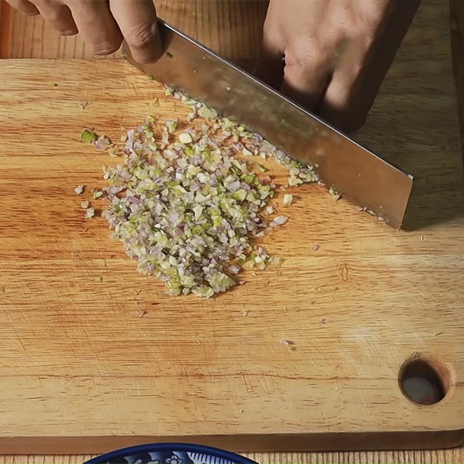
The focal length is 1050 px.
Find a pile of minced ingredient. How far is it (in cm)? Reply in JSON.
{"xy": [193, 199], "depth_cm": 66.0}
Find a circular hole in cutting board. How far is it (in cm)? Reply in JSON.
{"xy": [424, 380], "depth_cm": 64.2}
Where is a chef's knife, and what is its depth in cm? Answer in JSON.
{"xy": [282, 124], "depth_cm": 66.5}
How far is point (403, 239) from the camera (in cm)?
66.1
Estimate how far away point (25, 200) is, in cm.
66.4
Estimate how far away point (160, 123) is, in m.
0.692
